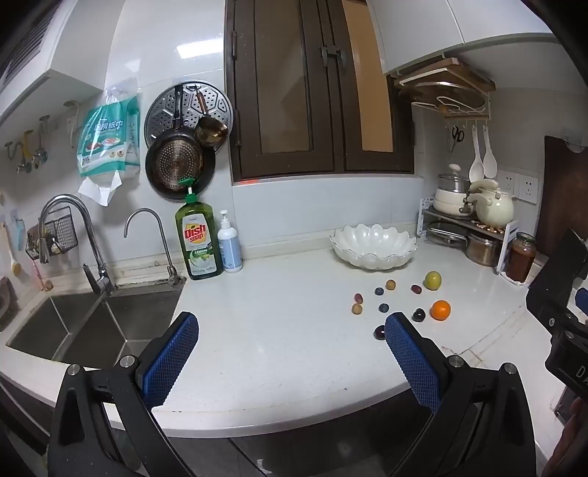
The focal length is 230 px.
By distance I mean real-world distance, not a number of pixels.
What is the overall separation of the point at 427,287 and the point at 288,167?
0.59m

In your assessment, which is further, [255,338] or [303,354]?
[255,338]

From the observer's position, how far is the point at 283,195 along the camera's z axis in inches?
28.58

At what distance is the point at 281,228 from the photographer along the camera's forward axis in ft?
2.51

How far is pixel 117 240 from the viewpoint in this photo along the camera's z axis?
0.64 m

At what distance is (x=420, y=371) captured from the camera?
0.07 meters

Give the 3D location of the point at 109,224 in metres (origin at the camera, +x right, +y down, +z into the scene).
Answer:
(-0.646, -0.090, 0.609)

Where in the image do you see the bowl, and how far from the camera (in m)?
[373, 246], 0.768 m

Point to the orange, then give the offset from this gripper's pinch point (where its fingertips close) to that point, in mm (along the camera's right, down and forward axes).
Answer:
(440,310), offset (310, 94, 257)

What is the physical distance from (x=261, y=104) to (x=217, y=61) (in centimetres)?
22.6

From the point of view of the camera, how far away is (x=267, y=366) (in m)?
0.34

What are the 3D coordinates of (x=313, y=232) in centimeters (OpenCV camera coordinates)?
(7.6, -5.8, 79.7)

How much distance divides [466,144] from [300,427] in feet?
3.22

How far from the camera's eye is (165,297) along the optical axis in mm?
614

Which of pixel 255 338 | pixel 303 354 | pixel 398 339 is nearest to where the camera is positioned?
pixel 398 339

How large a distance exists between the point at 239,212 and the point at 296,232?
8.14 inches

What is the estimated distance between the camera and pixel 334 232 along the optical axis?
75.0cm

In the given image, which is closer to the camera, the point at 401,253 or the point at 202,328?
the point at 202,328

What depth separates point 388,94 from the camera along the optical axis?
0.73 metres
